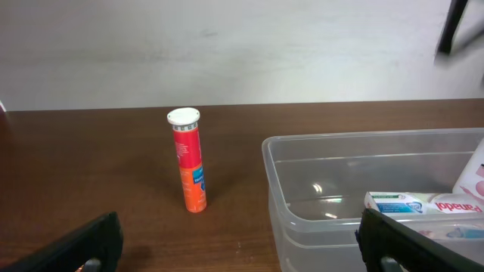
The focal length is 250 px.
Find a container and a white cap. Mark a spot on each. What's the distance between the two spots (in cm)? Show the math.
Container: pixel (327, 167), depth ≈ 31.6 cm
White cap: pixel (182, 116), depth ≈ 26.3 cm
Gap in the image plane ≈ 18.3 cm
Depth gap = 31.6 − 26.3 = 5.3 cm
Total distance = √(gap in the image plane² + depth gap²) = √(18.3² + 5.3²) = 19.1 cm
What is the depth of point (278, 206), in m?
0.204
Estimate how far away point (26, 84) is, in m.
0.580
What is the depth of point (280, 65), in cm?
59.4
